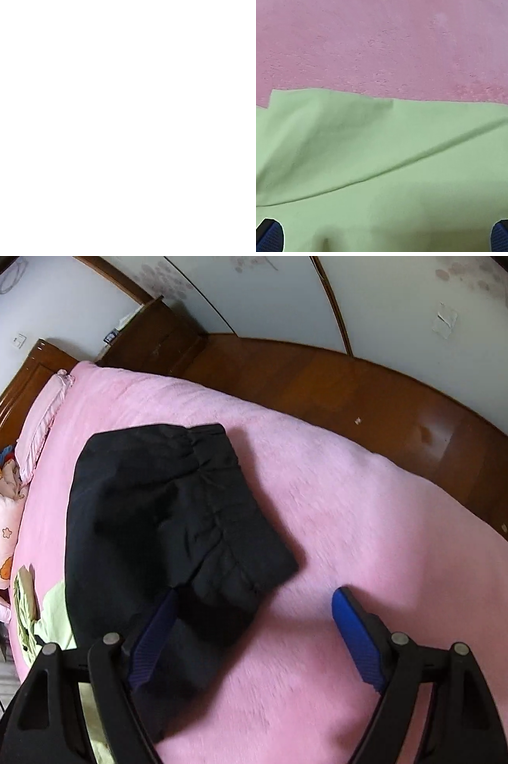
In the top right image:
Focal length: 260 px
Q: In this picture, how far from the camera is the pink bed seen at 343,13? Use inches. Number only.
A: 11.3
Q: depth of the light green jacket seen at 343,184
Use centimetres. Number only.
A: 15.8
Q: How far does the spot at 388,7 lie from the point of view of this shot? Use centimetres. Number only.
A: 29.2
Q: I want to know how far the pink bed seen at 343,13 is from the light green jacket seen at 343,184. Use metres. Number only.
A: 0.217
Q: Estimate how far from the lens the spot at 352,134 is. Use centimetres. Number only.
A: 17.5
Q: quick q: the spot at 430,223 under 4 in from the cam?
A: Nope
